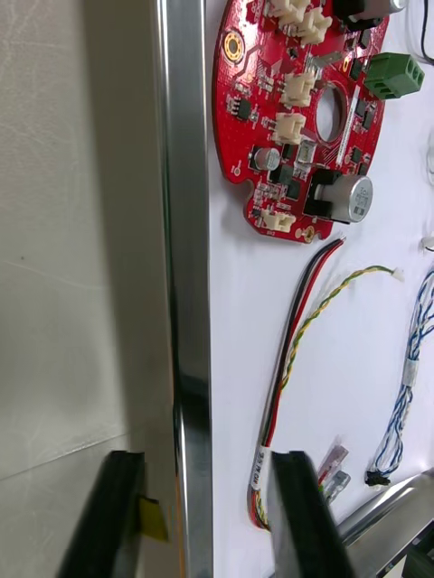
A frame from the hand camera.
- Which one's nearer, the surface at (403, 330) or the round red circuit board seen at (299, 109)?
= round red circuit board seen at (299, 109)
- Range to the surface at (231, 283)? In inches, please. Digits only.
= 5.3
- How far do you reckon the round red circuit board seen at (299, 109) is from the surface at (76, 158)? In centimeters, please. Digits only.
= 7.8
